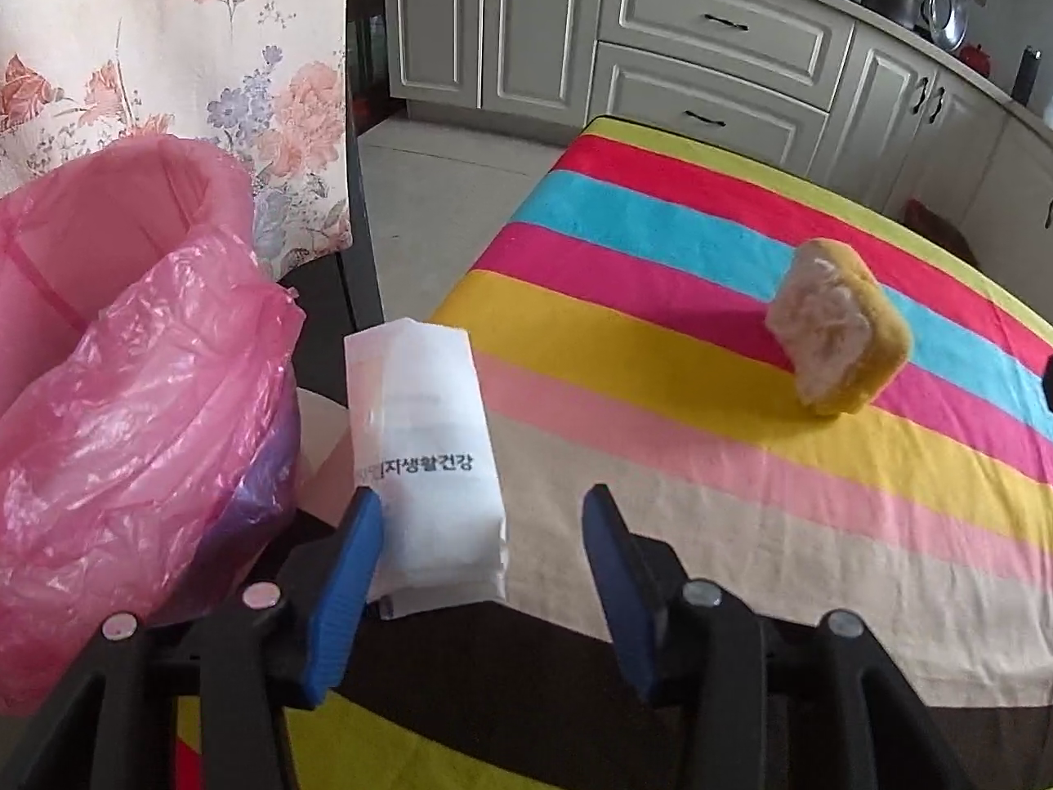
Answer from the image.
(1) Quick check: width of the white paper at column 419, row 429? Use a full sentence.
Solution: The white paper at column 419, row 429 is approximately 3.9 cm in width.
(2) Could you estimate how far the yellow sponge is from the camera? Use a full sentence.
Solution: The depth of the yellow sponge is 15.1 cm.
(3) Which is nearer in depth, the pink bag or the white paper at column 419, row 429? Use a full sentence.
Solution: For the pink bag versus the white paper at column 419, row 429, closer to the camera is the pink bag.
